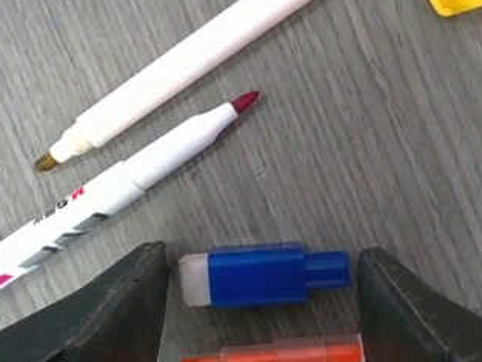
Q: Find the distance between the blue pen cap at <265, 273> and the camera. In centimetres, please. Format: JSON
A: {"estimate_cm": 14.2}
Q: Wider than 3.4 centimeters? I mean the blue pen cap at <265, 273>. Format: JSON
A: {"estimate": false}
Q: What is the longest measurement of the blue pen cap at <265, 273> (centimetres)? Format: JSON
A: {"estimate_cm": 4.0}
